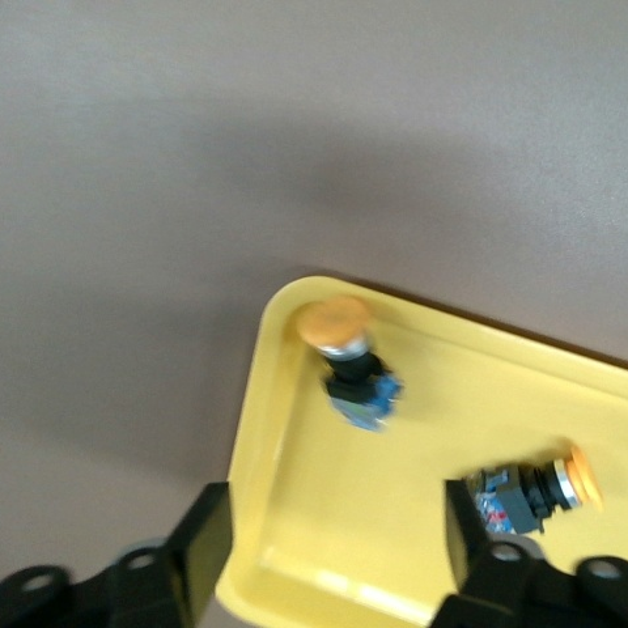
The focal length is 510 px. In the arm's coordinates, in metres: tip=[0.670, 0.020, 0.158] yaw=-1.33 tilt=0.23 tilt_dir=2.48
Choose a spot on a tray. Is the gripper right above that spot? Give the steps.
Tray: at (339, 546)
Spot straight below the gripper: (397, 347)
Offset right in the picture ≈ -0.043 m
Offset up in the picture ≈ -0.154 m
Picture right, in the arm's axes = (cos(yaw), sin(yaw)) = (cos(-1.33), sin(-1.33)) = (0.238, -0.971)
Picture up, in the arm's axes = (-sin(yaw), cos(yaw)) = (0.971, 0.238)
Move = offset right * picture right + offset up * picture up = -0.043 * (0.238, -0.971) + (-0.154) * (0.971, 0.238) = (-0.160, 0.005) m
New position = tip + move = (0.670, 0.020) + (-0.160, 0.005) = (0.510, 0.025) m
Distance to move = sqrt((-0.160)^2 + 0.005^2) = 0.160 m
Lined up (within 0.02 m)? 0.160 >= 0.02, so no
